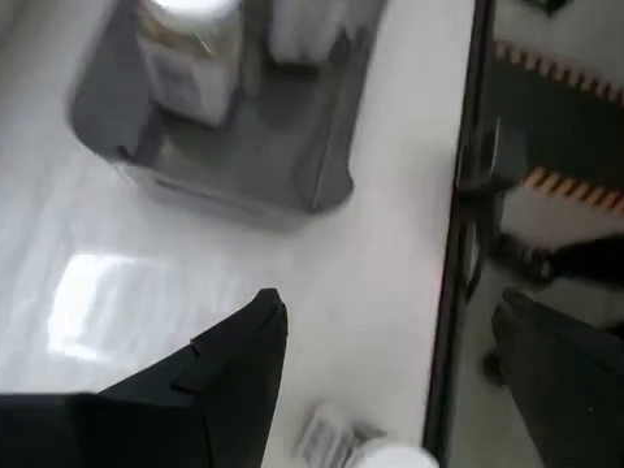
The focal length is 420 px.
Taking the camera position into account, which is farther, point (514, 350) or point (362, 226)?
point (362, 226)

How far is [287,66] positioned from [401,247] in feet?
0.524

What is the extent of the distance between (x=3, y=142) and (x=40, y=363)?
0.134 meters

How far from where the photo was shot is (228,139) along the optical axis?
29.8cm

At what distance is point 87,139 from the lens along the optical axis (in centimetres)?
20.2

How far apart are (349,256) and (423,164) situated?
98 mm

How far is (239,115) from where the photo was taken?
30.3 cm

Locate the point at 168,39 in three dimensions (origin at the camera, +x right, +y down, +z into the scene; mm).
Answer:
(-68, -93, 207)

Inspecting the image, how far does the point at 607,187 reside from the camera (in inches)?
57.48

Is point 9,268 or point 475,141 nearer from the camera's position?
point 9,268

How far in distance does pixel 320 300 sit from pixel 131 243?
12.5 cm

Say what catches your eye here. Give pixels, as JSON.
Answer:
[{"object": "white round lid", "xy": [388, 458]}]

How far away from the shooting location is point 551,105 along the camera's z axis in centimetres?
149.2

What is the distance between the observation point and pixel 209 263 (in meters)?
0.279

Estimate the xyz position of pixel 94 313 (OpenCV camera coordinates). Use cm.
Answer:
(-12.8, 4.7, 25.9)

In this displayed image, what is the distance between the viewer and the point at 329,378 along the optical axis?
27.9cm

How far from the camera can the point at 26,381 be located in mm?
246

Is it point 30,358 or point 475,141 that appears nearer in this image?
point 30,358
